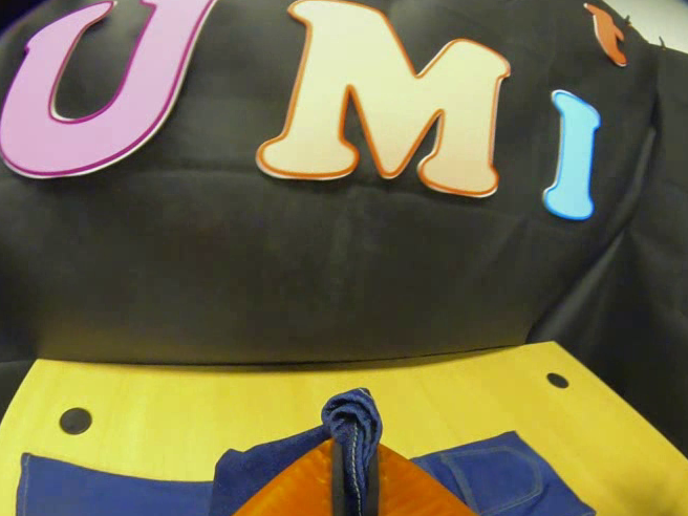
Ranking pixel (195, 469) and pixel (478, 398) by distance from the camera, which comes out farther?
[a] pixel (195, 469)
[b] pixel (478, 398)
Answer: b
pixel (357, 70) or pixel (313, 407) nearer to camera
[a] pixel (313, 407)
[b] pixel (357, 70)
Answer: b
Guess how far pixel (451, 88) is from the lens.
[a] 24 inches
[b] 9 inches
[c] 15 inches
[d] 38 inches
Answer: c
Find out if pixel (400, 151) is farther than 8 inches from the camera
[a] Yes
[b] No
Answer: a
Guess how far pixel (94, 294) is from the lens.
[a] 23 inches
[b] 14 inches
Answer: b
